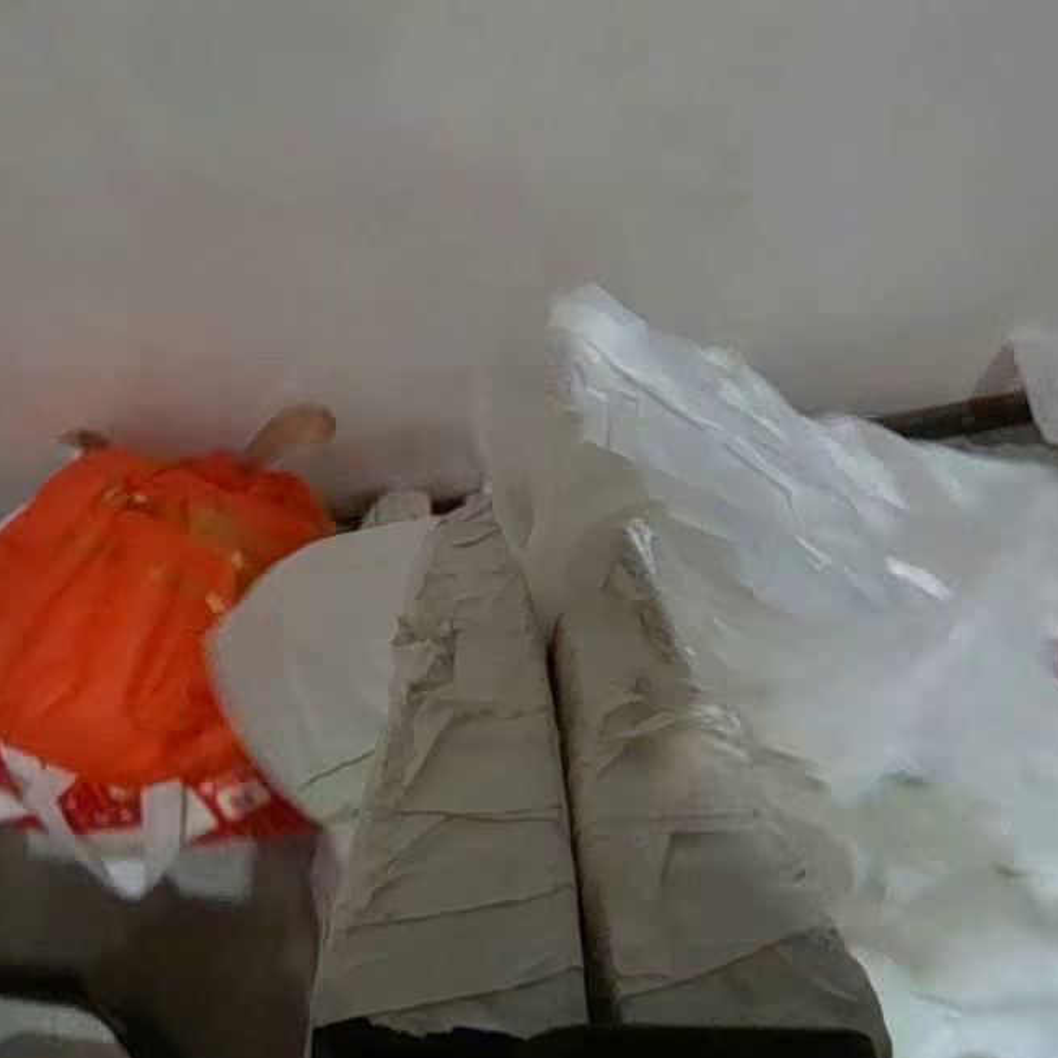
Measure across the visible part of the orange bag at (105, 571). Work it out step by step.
Real size ~ 17.8 cm
Edges: (38, 755), (147, 460)
Apparent size = sqrt((147 - 38)**2 + (755 - 460)**2) = 314 px
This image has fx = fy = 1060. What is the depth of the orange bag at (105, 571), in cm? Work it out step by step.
Depth = focal length * real size / apparent size = 1060 * 17.8 / 314 = 60.1 cm
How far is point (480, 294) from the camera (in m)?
0.604
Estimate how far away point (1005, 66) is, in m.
0.503
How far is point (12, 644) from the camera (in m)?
0.568
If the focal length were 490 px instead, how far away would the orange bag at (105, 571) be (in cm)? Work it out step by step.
Depth = focal length * real size / apparent size = 490 * 17.8 / 314 = 27.8 cm
